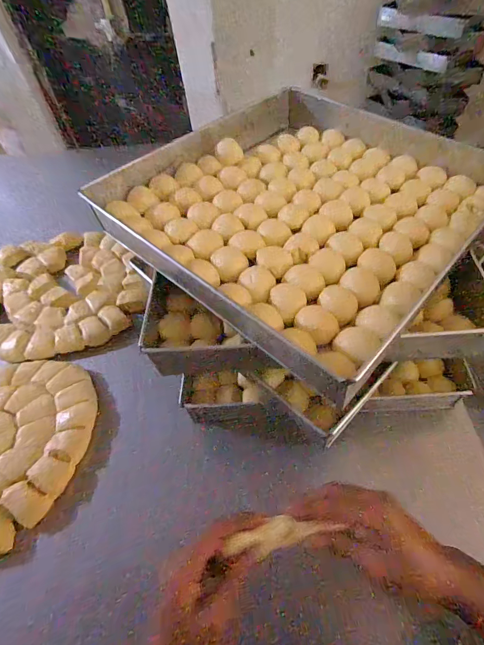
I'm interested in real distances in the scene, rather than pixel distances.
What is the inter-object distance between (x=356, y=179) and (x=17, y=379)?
1.934 ft

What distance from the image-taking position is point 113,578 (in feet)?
1.393

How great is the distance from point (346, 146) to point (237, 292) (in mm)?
336

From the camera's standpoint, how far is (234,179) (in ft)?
1.659

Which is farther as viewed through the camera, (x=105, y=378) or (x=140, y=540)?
(x=105, y=378)

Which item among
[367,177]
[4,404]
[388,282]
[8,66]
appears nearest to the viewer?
[388,282]

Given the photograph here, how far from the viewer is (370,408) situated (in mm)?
534

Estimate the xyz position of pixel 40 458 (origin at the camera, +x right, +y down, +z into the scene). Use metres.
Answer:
(-0.259, 0.178, 0.500)

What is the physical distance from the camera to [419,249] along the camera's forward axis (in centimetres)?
39.0

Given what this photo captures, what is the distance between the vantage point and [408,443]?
50.5 centimetres

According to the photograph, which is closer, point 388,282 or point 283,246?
point 388,282

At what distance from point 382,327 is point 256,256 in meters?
0.169

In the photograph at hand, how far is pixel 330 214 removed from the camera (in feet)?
1.473

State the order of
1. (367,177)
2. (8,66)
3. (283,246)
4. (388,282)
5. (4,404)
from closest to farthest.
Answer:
(388,282), (283,246), (367,177), (4,404), (8,66)

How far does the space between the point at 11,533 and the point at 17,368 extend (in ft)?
0.779

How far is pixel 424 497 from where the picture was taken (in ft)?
1.597

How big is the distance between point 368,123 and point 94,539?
0.717m

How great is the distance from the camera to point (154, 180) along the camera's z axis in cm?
50.6

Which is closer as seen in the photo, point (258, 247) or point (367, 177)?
point (258, 247)

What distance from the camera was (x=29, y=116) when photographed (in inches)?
82.02

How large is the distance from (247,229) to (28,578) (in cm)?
47.9

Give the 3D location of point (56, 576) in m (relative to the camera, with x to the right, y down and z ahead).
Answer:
(-0.208, 0.292, 0.435)

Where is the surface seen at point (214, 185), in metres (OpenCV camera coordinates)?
(-0.033, -0.197, 0.500)
